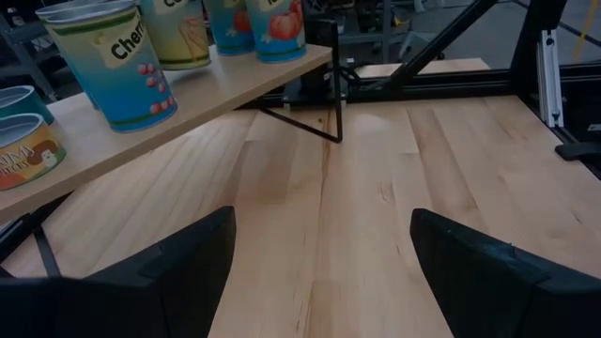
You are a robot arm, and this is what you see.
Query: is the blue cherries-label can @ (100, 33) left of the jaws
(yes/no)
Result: Yes.
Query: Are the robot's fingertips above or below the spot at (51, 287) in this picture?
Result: Above.
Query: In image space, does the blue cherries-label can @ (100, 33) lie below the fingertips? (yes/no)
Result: No.
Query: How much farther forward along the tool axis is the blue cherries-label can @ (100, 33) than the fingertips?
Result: 163 mm.
